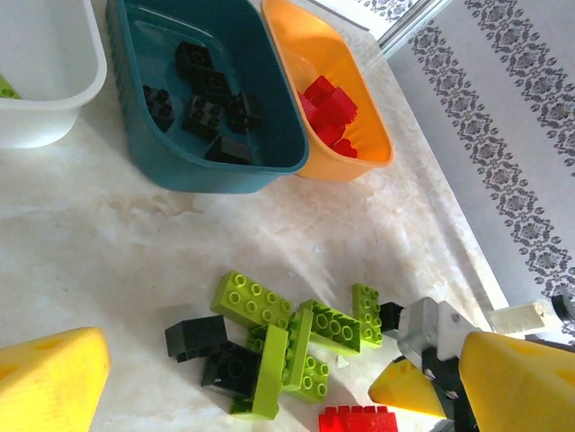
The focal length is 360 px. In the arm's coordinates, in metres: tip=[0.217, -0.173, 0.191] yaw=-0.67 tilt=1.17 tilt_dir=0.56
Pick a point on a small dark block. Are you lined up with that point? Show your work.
Small dark block: pixel (232, 369)
Where the gripper would land, going straight down: (101, 406)
Offset right in the picture ≈ 0.075 m
Offset up in the picture ≈ 0.028 m
Picture right, in the arm's axes = (cos(yaw), sin(yaw)) = (cos(-0.67), sin(-0.67)) = (0.784, -0.621)
Picture up, in the arm's axes = (-sin(yaw), cos(yaw)) = (0.621, 0.784)
Move = offset right × picture right + offset up × picture up = 0.075 × (0.784, -0.621) + 0.028 × (0.621, 0.784) = (0.076, -0.025) m
New position = tip + move = (0.217, -0.173) + (0.076, -0.025) = (0.293, -0.198) m
Distance to move = √(0.076² + (-0.025)²) = 0.080 m
Lined up (within 0.02 m)? 0.080 ≥ 0.02, so no
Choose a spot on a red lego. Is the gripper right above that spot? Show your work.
Red lego: pixel (342, 418)
Where the gripper would land, going straight down: (101, 406)
Offset right in the picture ≈ 0.182 m
Offset up in the picture ≈ 0.002 m
Picture right, in the arm's axes = (cos(yaw), sin(yaw)) = (cos(-0.67), sin(-0.67)) = (0.784, -0.621)
Picture up, in the arm's axes = (-sin(yaw), cos(yaw)) = (0.621, 0.784)
Move = offset right × picture right + offset up × picture up = 0.182 × (0.784, -0.621) + 0.002 × (0.621, 0.784) = (0.144, -0.111) m
New position = tip + move = (0.217, -0.173) + (0.144, -0.111) = (0.361, -0.284) m
Distance to move = √(0.144² + (-0.111)²) = 0.182 m
Lined up (within 0.02 m)? 0.182 ≥ 0.02, so no
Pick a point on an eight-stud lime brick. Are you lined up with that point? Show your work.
Eight-stud lime brick: pixel (243, 301)
Where the gripper would land, going straight down: (101, 406)
Offset right in the picture ≈ 0.080 m
Offset up in the picture ≈ 0.080 m
Picture right, in the arm's axes = (cos(yaw), sin(yaw)) = (cos(-0.67), sin(-0.67)) = (0.784, -0.621)
Picture up, in the arm's axes = (-sin(yaw), cos(yaw)) = (0.621, 0.784)
Move = offset right × picture right + offset up × picture up = 0.080 × (0.784, -0.621) + 0.080 × (0.621, 0.784) = (0.112, 0.013) m
New position = tip + move = (0.217, -0.173) + (0.112, 0.013) = (0.329, -0.160) m
Distance to move = √(0.112² + 0.013²) = 0.113 m
Lined up (within 0.02 m)? 0.113 ≥ 0.02, so no
